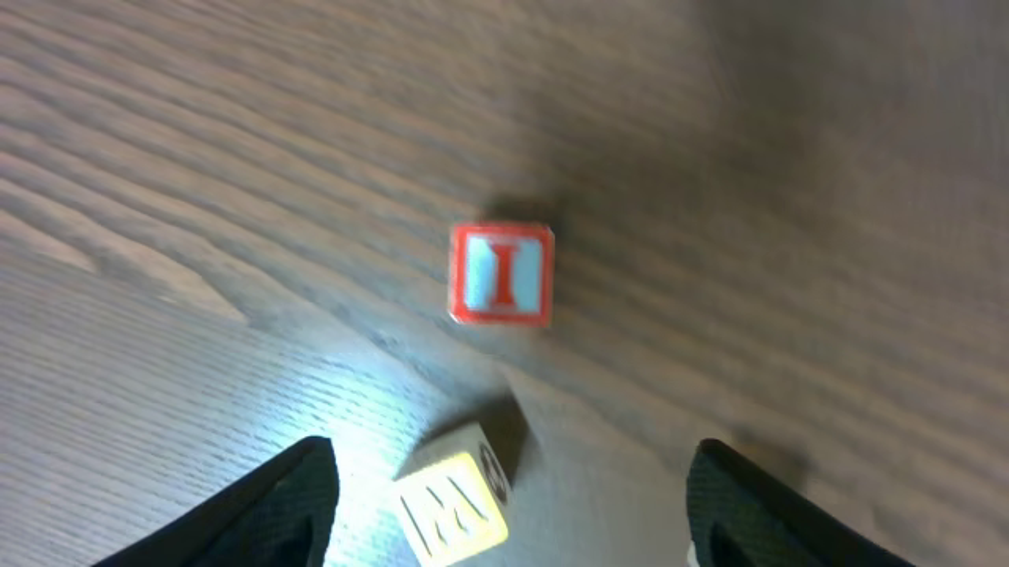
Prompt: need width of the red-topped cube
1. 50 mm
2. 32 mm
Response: 2. 32 mm

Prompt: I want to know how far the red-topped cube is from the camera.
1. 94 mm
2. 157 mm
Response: 2. 157 mm

